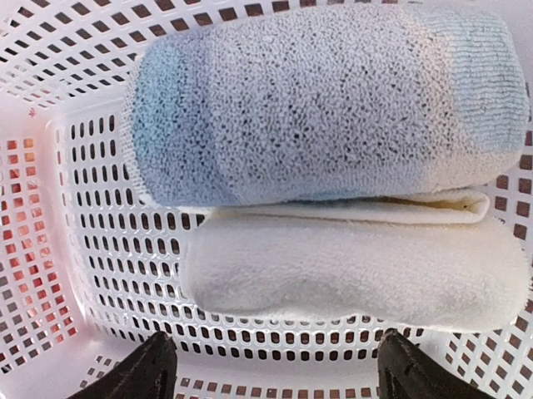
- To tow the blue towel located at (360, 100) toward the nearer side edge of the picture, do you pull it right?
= yes
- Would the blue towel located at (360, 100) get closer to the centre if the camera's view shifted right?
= yes
